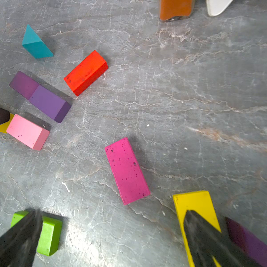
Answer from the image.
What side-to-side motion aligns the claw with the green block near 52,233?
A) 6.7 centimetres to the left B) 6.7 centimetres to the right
A

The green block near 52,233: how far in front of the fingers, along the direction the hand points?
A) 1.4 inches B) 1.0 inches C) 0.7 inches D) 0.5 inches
A

